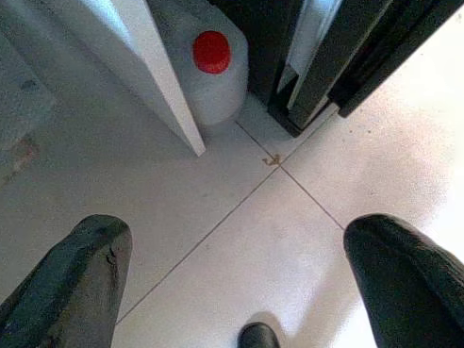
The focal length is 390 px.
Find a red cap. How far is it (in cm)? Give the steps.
Location: (210, 52)
Edges: (192, 52), (230, 52)
Apparent size = 230 − 192 = 38 px
True size ≈ 4.2 cm
Distance = focal length × true size ÷ apparent size = 390 × 4.2 ÷ 38 = 43.1 cm
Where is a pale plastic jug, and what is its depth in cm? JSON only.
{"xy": [208, 72], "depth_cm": 44.5}
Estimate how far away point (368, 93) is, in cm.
51.6
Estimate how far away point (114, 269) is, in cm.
8.9
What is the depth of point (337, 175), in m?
0.654
